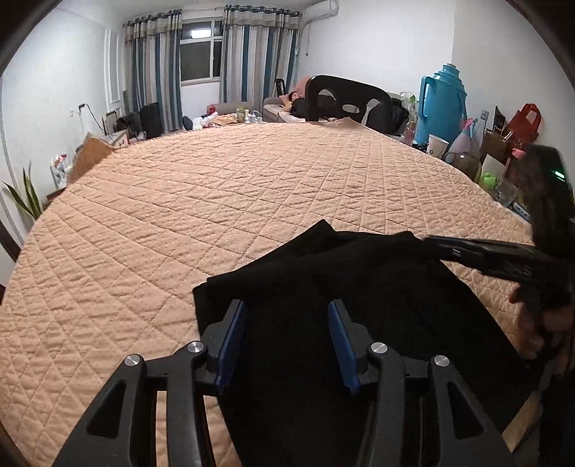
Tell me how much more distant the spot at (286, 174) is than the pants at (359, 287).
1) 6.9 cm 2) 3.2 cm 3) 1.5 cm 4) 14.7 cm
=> 4)
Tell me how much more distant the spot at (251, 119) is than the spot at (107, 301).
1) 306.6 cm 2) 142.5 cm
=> 2)
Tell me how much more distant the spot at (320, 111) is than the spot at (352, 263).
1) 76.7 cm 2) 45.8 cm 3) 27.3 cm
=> 2)
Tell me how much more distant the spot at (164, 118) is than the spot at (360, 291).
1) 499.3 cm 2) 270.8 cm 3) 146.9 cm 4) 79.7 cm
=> 2)
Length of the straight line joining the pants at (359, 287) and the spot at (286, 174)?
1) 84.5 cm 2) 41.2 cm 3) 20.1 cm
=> 3)
